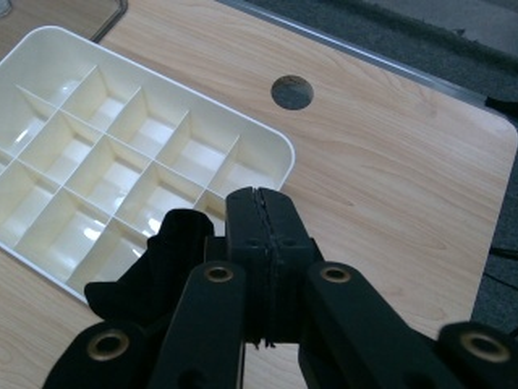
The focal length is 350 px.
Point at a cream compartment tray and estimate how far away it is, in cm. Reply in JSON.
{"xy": [80, 145], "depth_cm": 38.6}
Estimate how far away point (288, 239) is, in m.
0.09
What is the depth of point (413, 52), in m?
1.16
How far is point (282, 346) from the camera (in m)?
0.31
